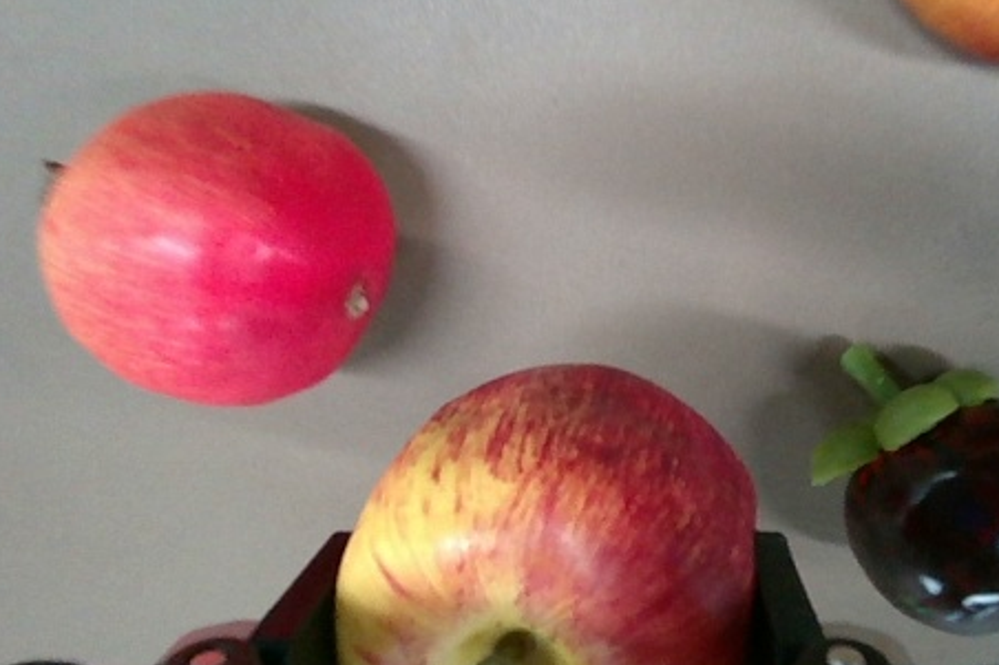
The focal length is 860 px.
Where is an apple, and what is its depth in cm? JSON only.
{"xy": [544, 586], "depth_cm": 11.5}
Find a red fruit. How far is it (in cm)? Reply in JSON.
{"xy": [215, 241], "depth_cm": 18.0}
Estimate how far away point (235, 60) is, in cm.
23.8
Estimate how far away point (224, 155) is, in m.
0.186
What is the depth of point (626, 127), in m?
0.234
